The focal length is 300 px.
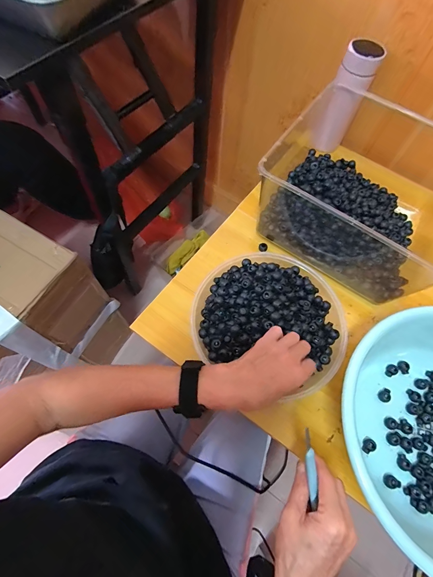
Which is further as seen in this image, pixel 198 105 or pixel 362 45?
pixel 198 105

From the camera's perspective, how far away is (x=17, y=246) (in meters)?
0.53

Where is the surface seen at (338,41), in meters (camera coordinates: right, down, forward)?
(0.229, -0.464, 0.563)

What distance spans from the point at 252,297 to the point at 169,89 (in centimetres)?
76.7

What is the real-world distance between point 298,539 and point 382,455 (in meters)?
0.19

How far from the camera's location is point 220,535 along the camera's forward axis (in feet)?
1.36

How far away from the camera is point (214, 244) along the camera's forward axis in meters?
0.54

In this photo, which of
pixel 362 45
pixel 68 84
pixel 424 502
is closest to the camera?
pixel 424 502

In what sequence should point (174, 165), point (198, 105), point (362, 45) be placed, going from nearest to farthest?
point (362, 45) → point (198, 105) → point (174, 165)

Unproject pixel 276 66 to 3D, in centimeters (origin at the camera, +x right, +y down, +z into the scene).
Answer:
(13.2, -48.9, 65.9)

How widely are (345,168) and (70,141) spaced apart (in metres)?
0.52

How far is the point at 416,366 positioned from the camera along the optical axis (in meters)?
0.46

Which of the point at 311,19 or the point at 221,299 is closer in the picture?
the point at 221,299

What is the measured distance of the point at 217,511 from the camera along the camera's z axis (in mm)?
434

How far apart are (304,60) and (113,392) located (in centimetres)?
72.8

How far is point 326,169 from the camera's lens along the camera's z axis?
58.7cm

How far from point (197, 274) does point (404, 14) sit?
0.54m

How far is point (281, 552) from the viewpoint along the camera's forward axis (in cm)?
28.6

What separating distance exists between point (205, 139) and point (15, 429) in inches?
31.33

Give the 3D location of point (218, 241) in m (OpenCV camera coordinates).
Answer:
(0.004, -0.086, 0.543)

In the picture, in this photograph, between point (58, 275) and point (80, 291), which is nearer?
point (58, 275)

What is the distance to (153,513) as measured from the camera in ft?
1.12

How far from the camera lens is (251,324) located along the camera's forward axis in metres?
0.43
